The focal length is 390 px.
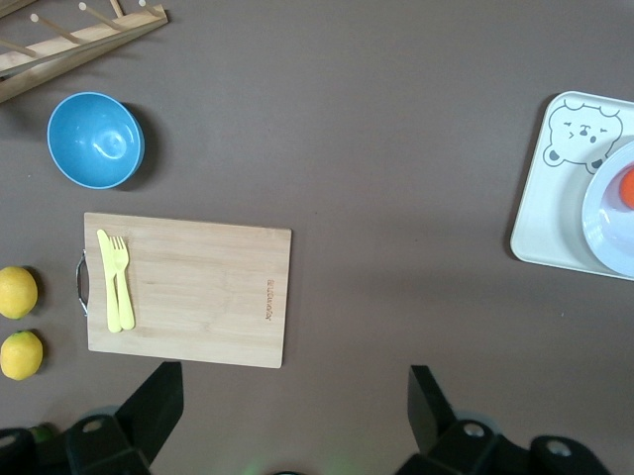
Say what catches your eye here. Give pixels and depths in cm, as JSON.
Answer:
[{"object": "tray", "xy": [554, 198], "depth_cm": 60.1}, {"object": "plate", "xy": [607, 224], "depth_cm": 60.8}]

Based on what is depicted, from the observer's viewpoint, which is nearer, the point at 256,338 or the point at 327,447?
the point at 256,338

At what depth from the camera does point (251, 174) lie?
0.602 metres

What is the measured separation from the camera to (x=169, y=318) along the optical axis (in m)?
0.636

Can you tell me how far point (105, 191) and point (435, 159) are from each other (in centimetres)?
52.4

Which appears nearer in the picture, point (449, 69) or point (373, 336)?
point (449, 69)

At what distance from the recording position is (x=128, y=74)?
1.888 feet

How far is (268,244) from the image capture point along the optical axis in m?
0.611

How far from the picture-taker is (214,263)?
617mm

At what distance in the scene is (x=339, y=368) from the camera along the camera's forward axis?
66.2cm

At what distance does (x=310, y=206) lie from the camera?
61.1 centimetres

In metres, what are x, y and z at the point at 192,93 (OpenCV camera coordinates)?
(-0.194, -0.226, 0.580)

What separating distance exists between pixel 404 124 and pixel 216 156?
0.295 meters

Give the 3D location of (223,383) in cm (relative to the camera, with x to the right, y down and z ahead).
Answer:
(-16.9, 24.8, 66.8)

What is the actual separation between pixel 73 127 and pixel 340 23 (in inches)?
16.58

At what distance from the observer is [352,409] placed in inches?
26.65

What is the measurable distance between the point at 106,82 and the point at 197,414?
1.866 ft
